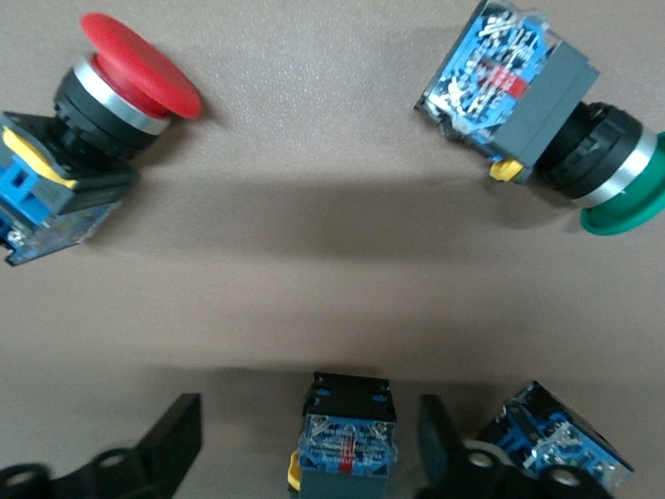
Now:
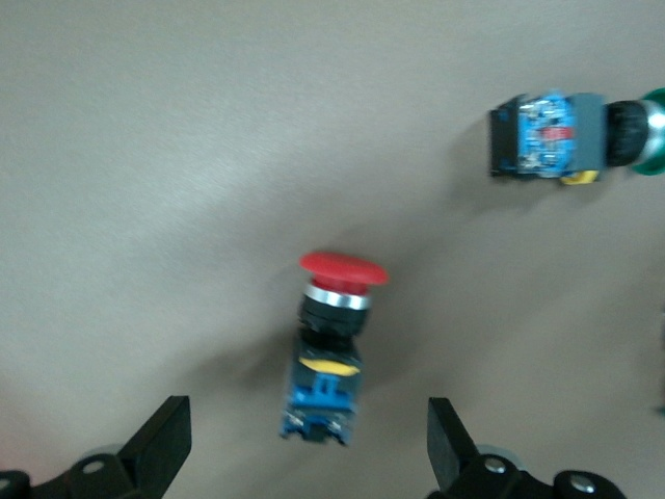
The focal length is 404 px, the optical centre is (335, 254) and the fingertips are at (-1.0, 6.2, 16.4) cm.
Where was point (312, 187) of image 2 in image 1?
out of view
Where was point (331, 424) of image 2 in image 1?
[11, 233]
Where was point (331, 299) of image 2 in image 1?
[100, 92]
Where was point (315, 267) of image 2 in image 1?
[97, 36]
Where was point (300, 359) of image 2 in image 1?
[6, 129]
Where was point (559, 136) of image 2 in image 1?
[506, 85]
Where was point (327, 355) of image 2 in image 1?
[44, 144]
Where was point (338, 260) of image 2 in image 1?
[132, 46]
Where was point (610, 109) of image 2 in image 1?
[595, 104]
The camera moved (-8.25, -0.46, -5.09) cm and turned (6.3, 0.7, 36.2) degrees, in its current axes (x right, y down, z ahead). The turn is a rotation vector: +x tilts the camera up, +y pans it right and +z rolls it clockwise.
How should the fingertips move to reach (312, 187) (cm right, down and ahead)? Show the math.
Match in image 1: out of view, so can't triangulate
Depth ≈ 19.0 cm
Right of the camera = (x - centre x) * depth / focal length = (312 - 335) * 19.0 / 404 = -1.1 cm
Down from the camera = (y - centre y) * depth / focal length = (187 - 254) * 19.0 / 404 = -3.2 cm
From the fingertips = (right, down, depth) - fingertips = (-1.1, -3.2, 19.0) - (-1.0, 6.2, 16.4) = (-0.1, -9.4, 2.6) cm
Would closing now pinch that exact spot? no
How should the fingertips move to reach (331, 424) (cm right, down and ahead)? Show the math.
Match in image 1: (11, 233)
Lens distortion: small
Without the rotation = (11, 233) rotated by (-6.3, -0.7, -36.2) degrees = (60, 479)
Shift in x = 60 - 331 = -271 px
Pixels from centre = 60 - 335 = -275 px
Depth = (focal length * move right - pixels from centre * move ahead) / shift = (404 * (-8.25) - (-275) * (-5.09)) / (-271) = (-3333 - 1399.75) / (-271) = -4732.75 / (-271) = 17.5 cm
Right of the camera = (x - centre x) * depth / focal length = (331 - 335) * 17.5 / 404 = -0.2 cm
Down from the camera = (y - centre y) * depth / focal length = (424 - 254) * 17.5 / 404 = 7.4 cm
From the fingertips = (right, down, depth) - fingertips = (-0.2, 7.4, 17.5) - (-1.0, 6.2, 16.4) = (0.8, 1.2, 1.1) cm
Would closing now pinch that exact spot? maybe
